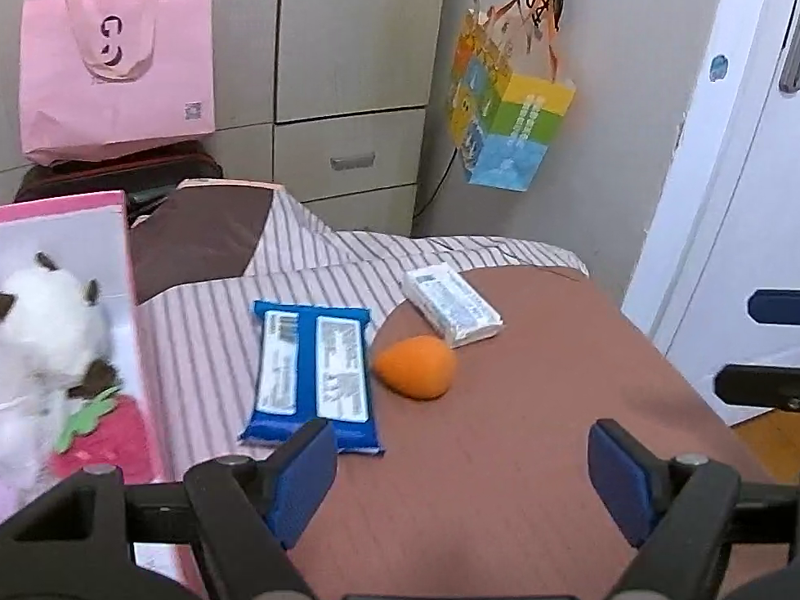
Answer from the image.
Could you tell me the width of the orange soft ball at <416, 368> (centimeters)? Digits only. 4.6
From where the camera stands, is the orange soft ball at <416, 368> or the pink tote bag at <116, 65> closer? orange soft ball
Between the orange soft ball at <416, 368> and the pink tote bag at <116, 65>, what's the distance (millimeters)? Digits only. 729
